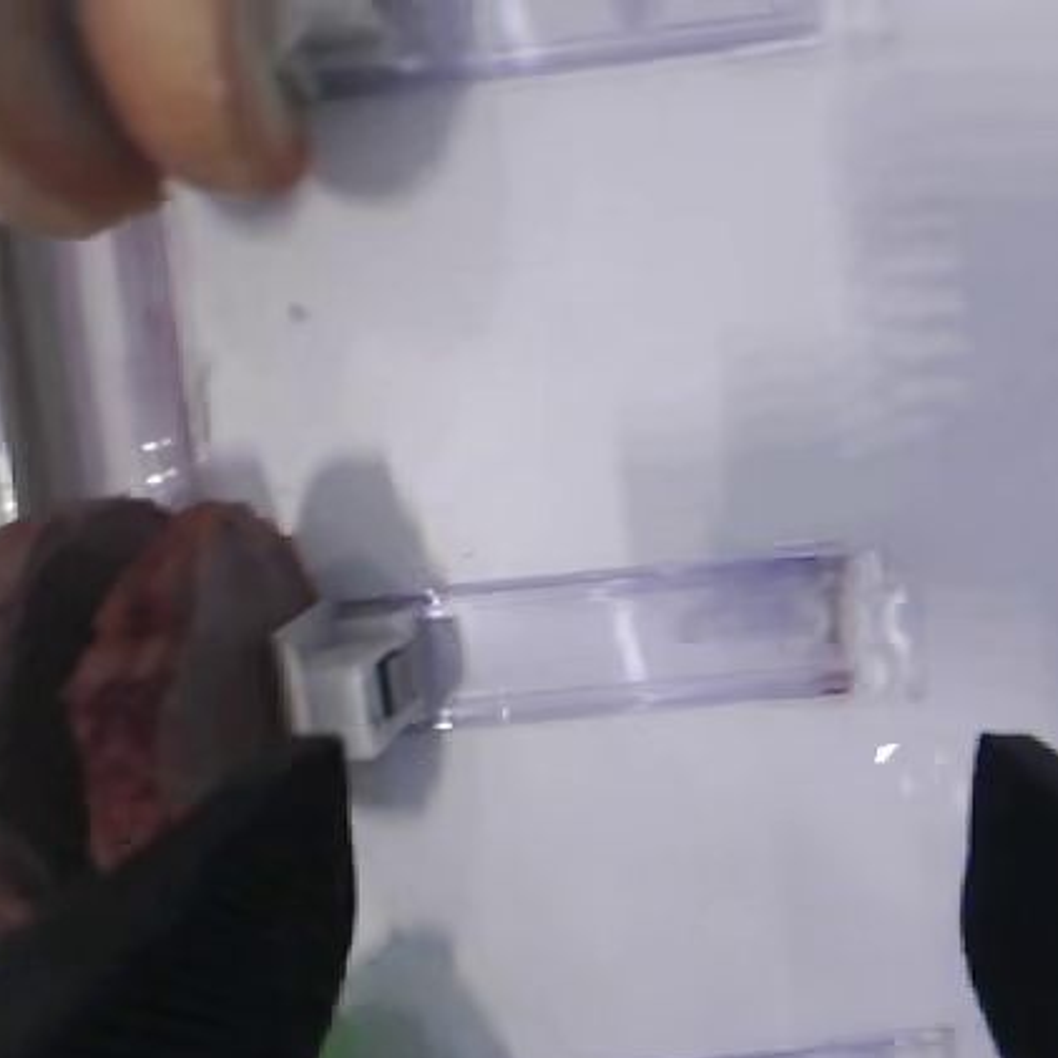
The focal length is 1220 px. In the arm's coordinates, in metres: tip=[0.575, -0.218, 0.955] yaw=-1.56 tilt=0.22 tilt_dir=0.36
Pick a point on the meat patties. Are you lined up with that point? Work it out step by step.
Meat patties: at (76, 704)
Where the gripper would land: (707, 549)
Gap right in the picture ≈ -0.101 m
Gap up in the picture ≈ -0.013 m
Picture right, in the arm's axes = (cos(yaw), sin(yaw)) = (cos(-1.56), sin(-1.56)) = (0.011, -1.000)
Picture up, in the arm's axes = (-sin(yaw), cos(yaw)) = (1.000, 0.011)
Move = gap right · picture right + gap up · picture up = -0.101 · (0.011, -1.000) + (-0.013) · (1.000, 0.011) = (-0.014, 0.101) m
Target = tip + move = (0.575, -0.218) + (-0.014, 0.101) = (0.561, -0.117) m
Length of the move = √((-0.014)² + 0.101²) = 0.102 m
Lined up (within 0.02 m)? 0.102 ≥ 0.02, so no
